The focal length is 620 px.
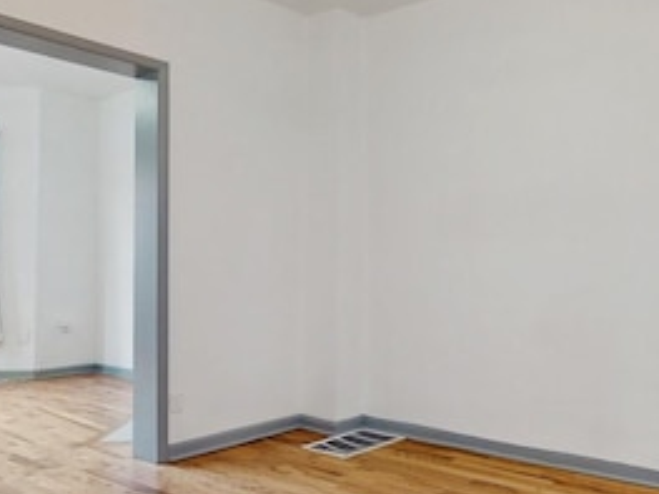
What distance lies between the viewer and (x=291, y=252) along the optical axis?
4.65 metres

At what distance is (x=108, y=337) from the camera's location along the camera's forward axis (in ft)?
25.4

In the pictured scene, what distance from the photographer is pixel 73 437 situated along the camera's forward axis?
4.81 metres

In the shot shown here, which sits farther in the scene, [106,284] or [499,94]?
[106,284]

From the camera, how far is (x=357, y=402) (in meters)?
4.52

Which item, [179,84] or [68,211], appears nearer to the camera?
[179,84]

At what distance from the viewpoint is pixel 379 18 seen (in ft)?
14.8

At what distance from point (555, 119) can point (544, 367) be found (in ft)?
4.79

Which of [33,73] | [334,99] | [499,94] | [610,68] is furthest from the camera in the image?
[33,73]

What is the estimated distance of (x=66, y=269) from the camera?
7.71 metres

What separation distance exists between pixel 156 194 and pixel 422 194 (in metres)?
1.60

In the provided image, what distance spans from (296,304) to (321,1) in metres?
2.11

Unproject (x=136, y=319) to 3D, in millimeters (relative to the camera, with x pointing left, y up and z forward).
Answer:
(1074, -451, 4153)

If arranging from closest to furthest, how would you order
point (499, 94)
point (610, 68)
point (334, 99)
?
1. point (610, 68)
2. point (499, 94)
3. point (334, 99)

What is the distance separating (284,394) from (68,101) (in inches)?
189

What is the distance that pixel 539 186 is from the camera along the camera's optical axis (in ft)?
11.5

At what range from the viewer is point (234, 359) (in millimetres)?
4354

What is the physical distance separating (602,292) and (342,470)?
180 centimetres

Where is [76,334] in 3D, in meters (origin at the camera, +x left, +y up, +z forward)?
(2.60, -0.99, 7.73)

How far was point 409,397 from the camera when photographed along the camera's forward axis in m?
4.23

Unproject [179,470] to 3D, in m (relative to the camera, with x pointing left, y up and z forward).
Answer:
(0.79, -1.29, 3.84)

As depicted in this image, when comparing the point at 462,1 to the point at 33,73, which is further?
the point at 33,73

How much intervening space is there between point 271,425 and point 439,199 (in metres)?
1.94
